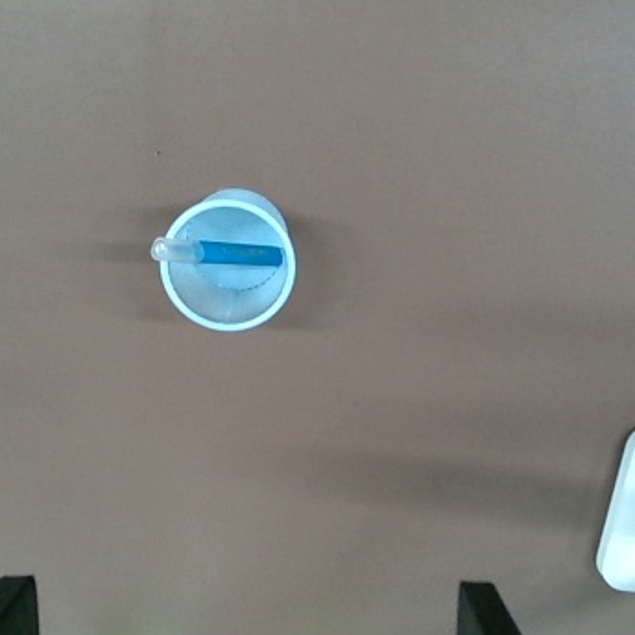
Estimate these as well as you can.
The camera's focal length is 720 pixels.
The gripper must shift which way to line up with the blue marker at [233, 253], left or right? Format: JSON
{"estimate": "left"}
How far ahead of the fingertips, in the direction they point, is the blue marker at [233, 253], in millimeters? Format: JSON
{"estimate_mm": 388}
